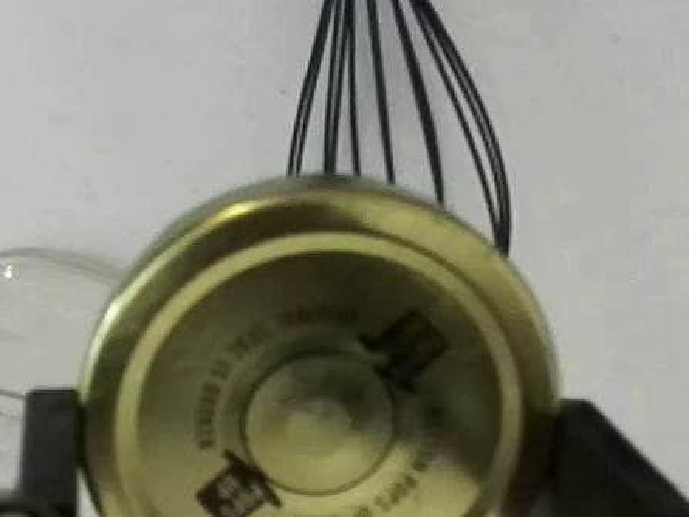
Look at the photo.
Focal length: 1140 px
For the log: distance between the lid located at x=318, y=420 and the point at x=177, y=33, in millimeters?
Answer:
~230 mm
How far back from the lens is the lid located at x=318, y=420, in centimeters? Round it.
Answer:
~16 cm
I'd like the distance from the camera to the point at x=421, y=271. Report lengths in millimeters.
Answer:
~155 mm
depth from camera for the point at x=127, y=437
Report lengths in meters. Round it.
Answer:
~0.15 m
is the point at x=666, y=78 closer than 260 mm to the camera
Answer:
no
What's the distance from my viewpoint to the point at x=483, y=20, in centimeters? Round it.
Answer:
~37 cm
